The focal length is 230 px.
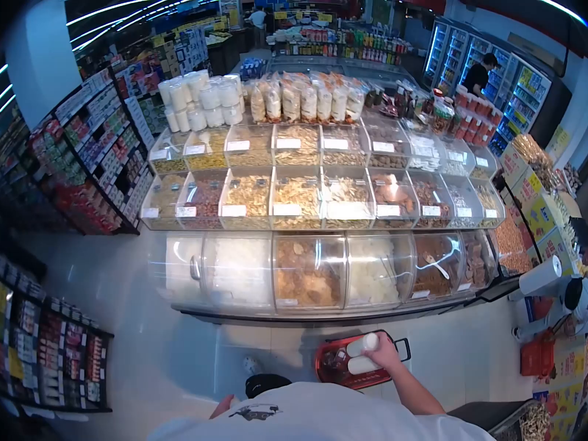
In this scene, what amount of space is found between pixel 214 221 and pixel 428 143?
1032mm

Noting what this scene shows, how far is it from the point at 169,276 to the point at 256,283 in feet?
1.527

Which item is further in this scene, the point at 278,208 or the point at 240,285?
the point at 240,285

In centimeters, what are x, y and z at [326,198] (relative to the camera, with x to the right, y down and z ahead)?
(12.5, -8.4, 86.6)

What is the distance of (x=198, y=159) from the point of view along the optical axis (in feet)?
2.916

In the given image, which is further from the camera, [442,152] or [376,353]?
[442,152]

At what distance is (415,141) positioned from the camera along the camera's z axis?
0.905 metres

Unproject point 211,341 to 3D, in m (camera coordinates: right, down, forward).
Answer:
(-1.021, 1.469, 2.338)

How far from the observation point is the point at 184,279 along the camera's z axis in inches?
39.26

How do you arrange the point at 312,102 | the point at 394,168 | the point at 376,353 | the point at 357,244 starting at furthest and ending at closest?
the point at 357,244 > the point at 394,168 > the point at 312,102 > the point at 376,353

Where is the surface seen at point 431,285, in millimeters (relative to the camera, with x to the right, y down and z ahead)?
(705, 331, 970)

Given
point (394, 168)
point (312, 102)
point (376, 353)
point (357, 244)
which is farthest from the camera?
point (357, 244)

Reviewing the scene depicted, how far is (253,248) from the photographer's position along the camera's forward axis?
103.7 cm

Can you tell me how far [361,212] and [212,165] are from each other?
655 millimetres

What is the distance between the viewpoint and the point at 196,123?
2.902 feet

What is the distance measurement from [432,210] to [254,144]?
826 mm

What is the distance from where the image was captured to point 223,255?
102.6 cm

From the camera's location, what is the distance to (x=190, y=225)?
0.866 meters

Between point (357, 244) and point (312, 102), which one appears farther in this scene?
point (357, 244)

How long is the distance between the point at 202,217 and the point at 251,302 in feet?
1.394

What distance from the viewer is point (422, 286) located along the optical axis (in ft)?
3.119

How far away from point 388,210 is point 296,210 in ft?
1.130

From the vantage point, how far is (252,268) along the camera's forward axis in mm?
1005
